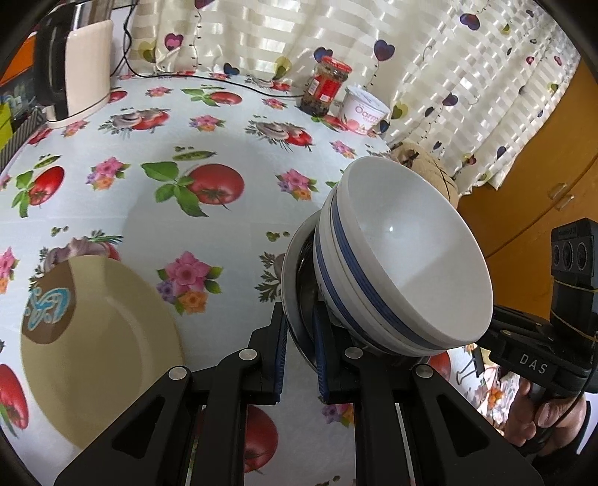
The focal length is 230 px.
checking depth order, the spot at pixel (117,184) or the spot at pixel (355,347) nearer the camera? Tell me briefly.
It's the spot at pixel (355,347).
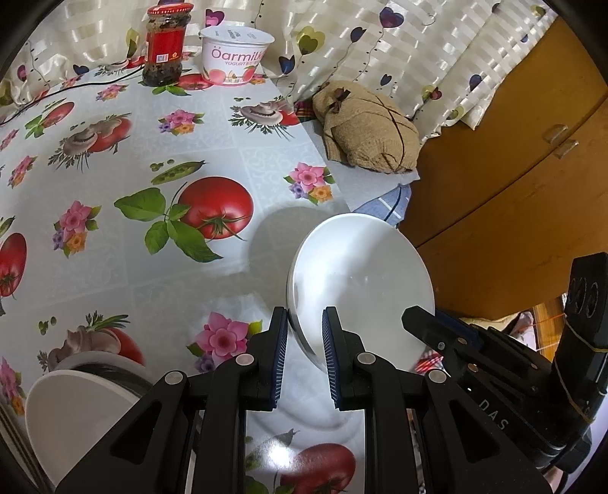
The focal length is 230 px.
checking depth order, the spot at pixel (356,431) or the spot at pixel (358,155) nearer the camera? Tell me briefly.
It's the spot at pixel (356,431).
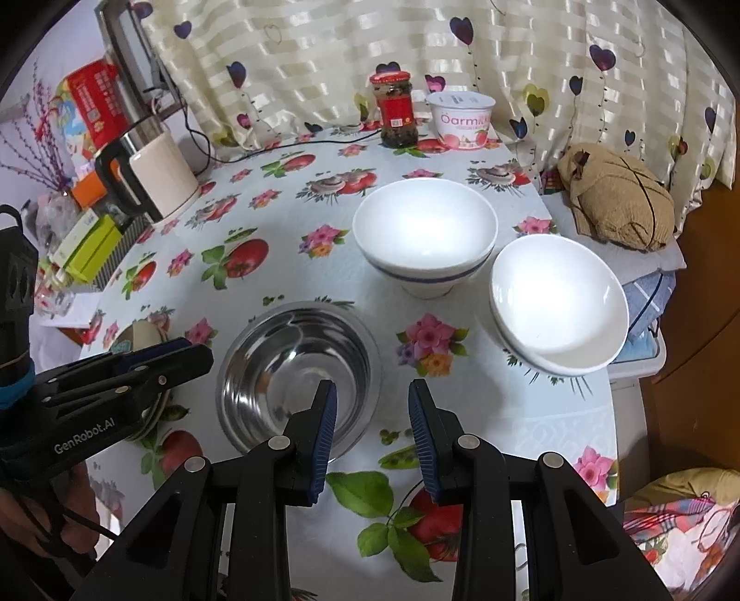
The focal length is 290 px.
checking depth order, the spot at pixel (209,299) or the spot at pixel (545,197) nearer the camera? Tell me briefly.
It's the spot at pixel (209,299).
